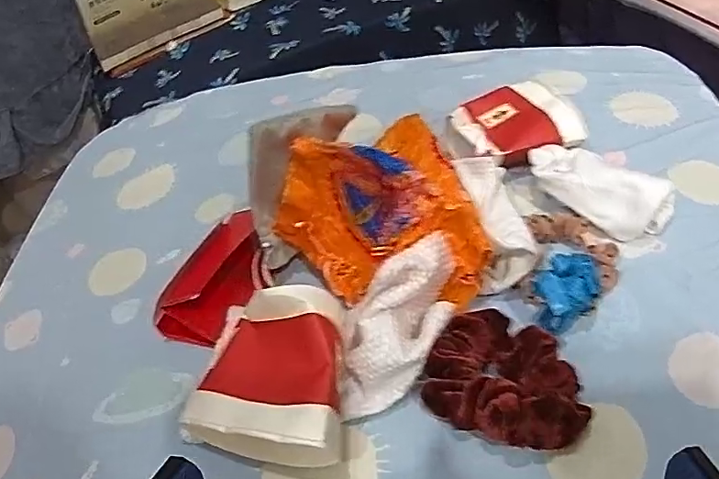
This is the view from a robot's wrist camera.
In the camera image, which one lacks the other on its left side: the orange wrapper or the flat red packet near (204, 282)? Return JSON.
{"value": "the flat red packet"}
Starting from the middle of the photo, should the arm slide right or left to avoid the dark red scrunchie? Return JSON.
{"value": "left"}
On a mirror-reversed display of this view, which side of the orange wrapper would the flat red packet near (204, 282) show up on, left or right? Return JSON.
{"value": "right"}
With col = int(2 * x / width), which index would the dark red scrunchie get, column 0 or column 1? Return JSON.
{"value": "column 1"}
